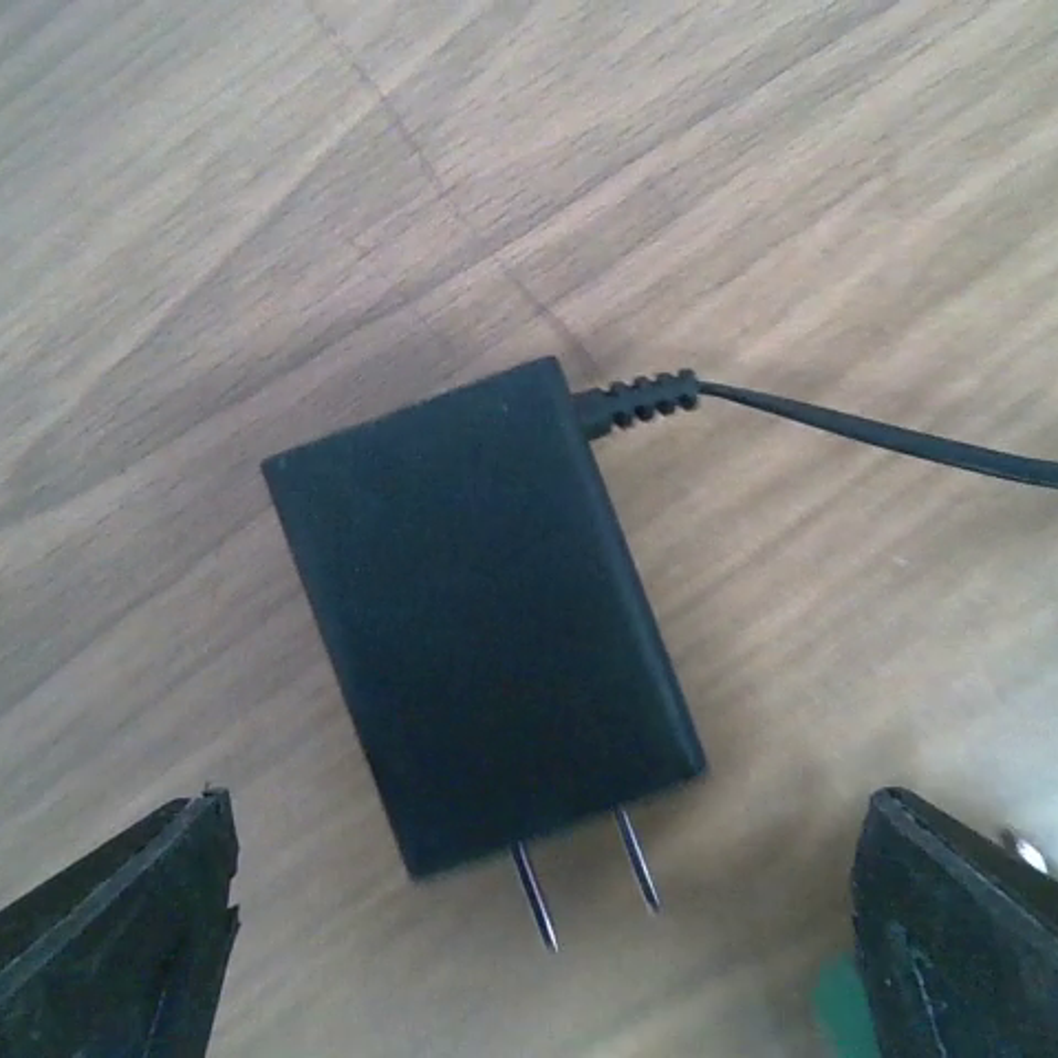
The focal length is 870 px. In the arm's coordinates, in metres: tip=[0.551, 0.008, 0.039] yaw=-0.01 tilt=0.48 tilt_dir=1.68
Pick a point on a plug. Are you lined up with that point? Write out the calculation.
Plug: pixel (516, 704)
Going straight down, the gripper lands at: (541, 848)
Error right in the picture ~ -0.002 m
Error up in the picture ~ 0.017 m
Picture right, in the arm's axes = (cos(yaw), sin(yaw)) = (cos(-0.01), sin(-0.01)) = (1.000, -0.010)
Picture up, in the arm's axes = (-sin(yaw), cos(yaw)) = (0.010, 1.000)
Move = error right * picture right + error up * picture up = -0.002 * (1.000, -0.010) + 0.017 * (0.010, 1.000) = (-0.002, 0.017) m
Goal = tip + move = (0.551, 0.008) + (-0.002, 0.017) = (0.549, 0.025) m
Length of the move = sqrt((-0.002)**2 + 0.017**2) = 0.017 m
Lined up (within 0.02 m)? 0.017 < 0.02, so yes
